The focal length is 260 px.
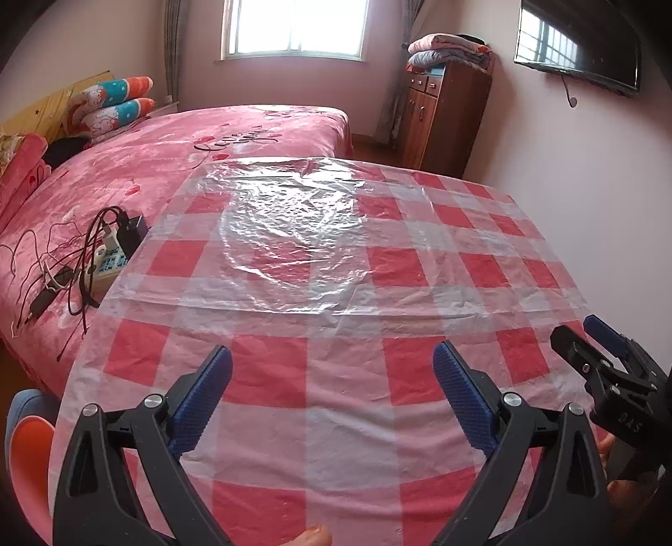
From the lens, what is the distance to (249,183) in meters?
0.350

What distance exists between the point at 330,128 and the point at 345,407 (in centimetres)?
107.2

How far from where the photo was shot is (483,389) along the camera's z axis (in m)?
0.073

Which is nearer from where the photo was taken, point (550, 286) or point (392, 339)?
point (392, 339)

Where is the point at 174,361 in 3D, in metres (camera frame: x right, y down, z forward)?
(-0.120, 0.066, 0.157)

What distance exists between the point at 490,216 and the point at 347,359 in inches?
13.63

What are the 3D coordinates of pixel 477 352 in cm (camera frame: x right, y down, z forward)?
(12.1, 6.7, 18.9)

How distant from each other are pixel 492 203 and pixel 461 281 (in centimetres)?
26.1

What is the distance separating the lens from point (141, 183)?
0.552 metres

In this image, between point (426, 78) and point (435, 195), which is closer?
point (435, 195)

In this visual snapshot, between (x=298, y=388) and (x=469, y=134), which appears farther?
(x=469, y=134)

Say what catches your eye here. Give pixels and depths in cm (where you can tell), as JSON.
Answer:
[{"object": "worktop", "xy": [345, 404], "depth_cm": 15.4}, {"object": "clear plastic sheet", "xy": [293, 235]}, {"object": "power strip", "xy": [106, 269]}, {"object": "pink bed", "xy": [167, 167], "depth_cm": 61.3}]

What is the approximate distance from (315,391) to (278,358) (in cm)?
3.6

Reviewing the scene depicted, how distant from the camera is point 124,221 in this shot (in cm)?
26.3

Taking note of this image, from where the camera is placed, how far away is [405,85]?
183.2 cm

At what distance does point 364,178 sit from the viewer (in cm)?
39.1

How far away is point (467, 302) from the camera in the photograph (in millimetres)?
228

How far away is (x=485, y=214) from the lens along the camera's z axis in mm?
367
